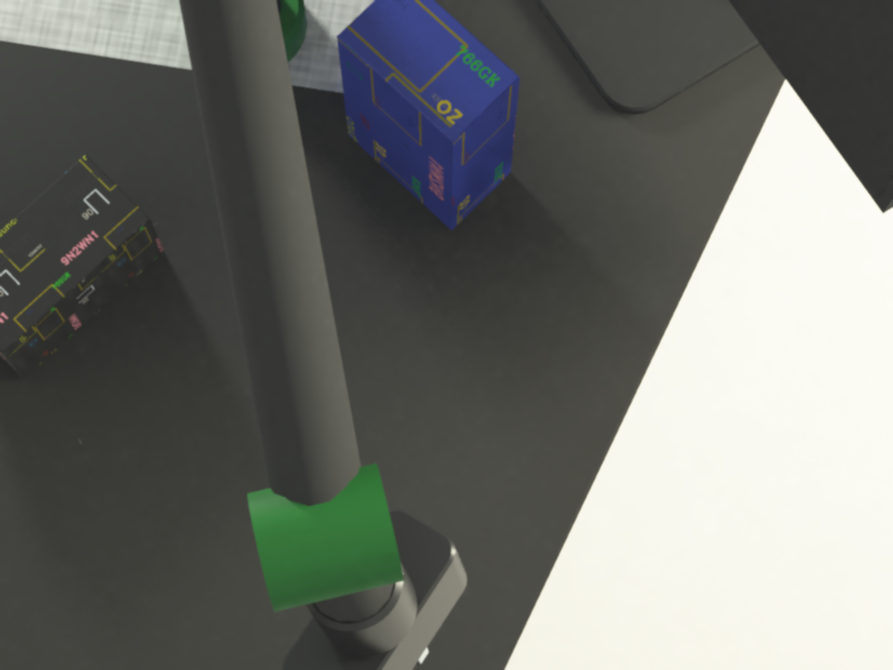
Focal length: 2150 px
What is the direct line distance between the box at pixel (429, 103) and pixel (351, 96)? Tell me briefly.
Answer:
Close to 0.4 ft.
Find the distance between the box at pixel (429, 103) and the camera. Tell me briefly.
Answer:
I'd say 4.2 ft.
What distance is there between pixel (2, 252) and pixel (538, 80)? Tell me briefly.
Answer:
Close to 1.3 ft.
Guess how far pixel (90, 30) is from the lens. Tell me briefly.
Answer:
Roughly 4.9 ft.
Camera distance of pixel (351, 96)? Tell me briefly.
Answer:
I'd say 4.5 ft.
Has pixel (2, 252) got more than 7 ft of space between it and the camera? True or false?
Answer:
False
